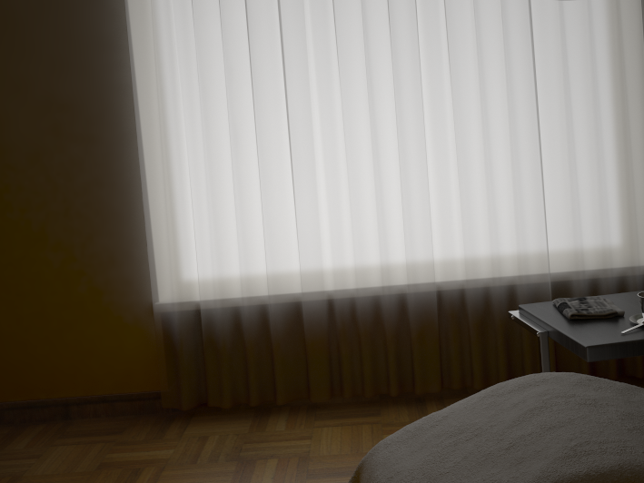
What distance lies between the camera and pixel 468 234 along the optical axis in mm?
3215

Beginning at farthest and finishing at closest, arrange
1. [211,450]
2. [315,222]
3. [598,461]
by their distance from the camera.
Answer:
[315,222]
[211,450]
[598,461]

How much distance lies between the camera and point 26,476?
117 inches

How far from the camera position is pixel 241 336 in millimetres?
3354

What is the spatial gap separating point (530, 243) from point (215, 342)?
4.39ft

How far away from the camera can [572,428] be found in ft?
5.42

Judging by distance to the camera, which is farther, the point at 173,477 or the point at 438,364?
the point at 438,364

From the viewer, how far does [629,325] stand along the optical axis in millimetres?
2306

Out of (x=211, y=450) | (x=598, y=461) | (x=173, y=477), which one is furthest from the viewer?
(x=211, y=450)

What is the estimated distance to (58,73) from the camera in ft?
10.8

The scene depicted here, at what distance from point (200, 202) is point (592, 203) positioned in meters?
1.58

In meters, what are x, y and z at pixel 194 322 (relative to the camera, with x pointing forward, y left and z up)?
(3.37, 0.53, -0.34)

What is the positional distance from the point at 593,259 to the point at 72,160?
218 centimetres

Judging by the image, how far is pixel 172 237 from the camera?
326 cm

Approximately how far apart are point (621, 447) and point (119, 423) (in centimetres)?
237

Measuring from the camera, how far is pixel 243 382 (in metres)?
3.38

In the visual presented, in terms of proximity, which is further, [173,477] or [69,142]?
[69,142]

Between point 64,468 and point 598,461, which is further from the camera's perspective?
point 64,468

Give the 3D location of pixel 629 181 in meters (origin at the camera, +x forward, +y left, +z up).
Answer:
(3.15, -1.21, 0.24)

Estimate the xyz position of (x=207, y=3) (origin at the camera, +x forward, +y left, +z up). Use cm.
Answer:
(316, 46, 96)

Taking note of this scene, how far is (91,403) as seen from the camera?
3494mm

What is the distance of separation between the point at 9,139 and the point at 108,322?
877 mm

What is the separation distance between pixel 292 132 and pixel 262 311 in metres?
0.75
